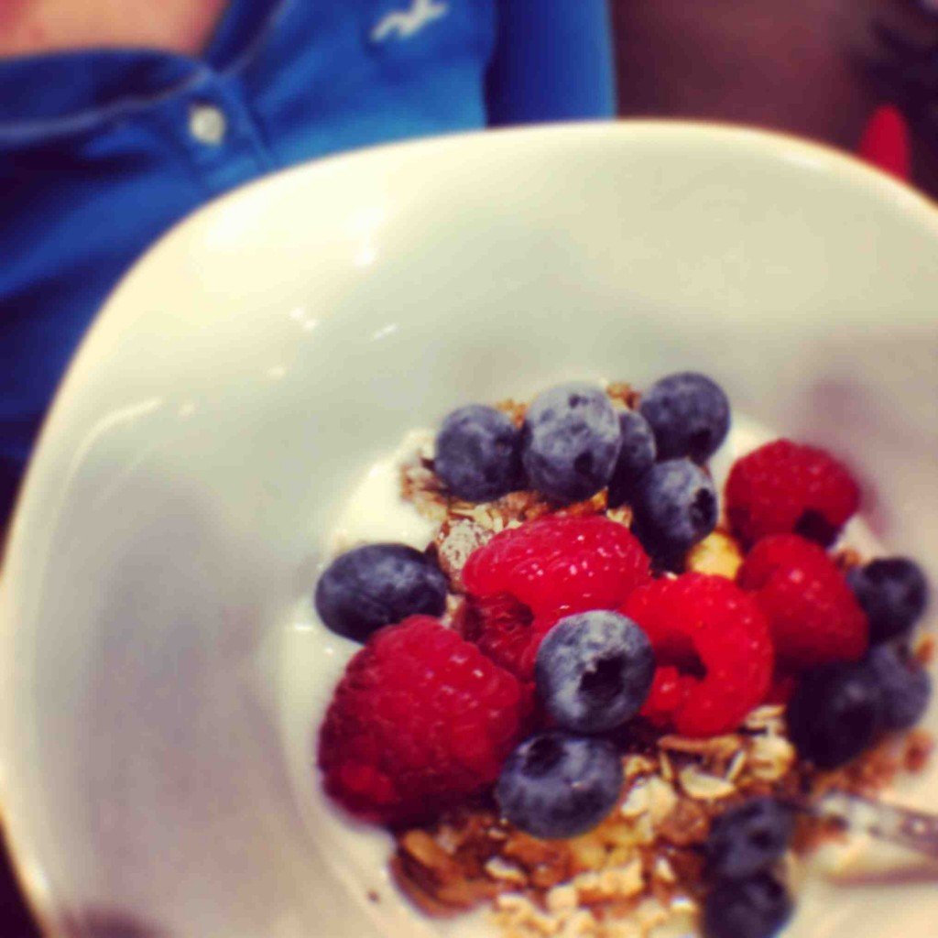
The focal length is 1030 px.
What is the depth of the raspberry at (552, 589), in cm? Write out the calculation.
Opposite edges: (480, 647), (628, 528)
True size ≈ 2.4 cm
Size in pixels = sqrt((628 - 480)^2 + (647 - 528)^2) = 190 px
Distance from the camera = focal length * true size / size in pixels = 1030 * 2.4 / 190 = 13.0 cm
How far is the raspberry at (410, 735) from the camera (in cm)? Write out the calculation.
Opposite edges: (468, 641), (364, 821)
True size ≈ 2.6 cm
Size in pixels = sqrt((468 - 364)^2 + (821 - 641)^2) = 208 px
Distance from the camera = focal length * true size / size in pixels = 1030 * 2.6 / 208 = 12.9 cm
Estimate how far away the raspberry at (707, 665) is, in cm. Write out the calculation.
Opposite edges: (698, 573), (698, 738)
True size ≈ 2.1 cm
Size in pixels = 738 - 573 = 165 px
Distance from the camera = focal length * true size / size in pixels = 1030 * 2.1 / 165 = 13.1 cm
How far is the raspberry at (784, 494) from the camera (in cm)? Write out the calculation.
Opposite edges: (723, 494), (861, 494)
True size ≈ 2.1 cm
Size in pixels = 861 - 723 = 138 px
Distance from the camera = focal length * true size / size in pixels = 1030 * 2.1 / 138 = 15.7 cm
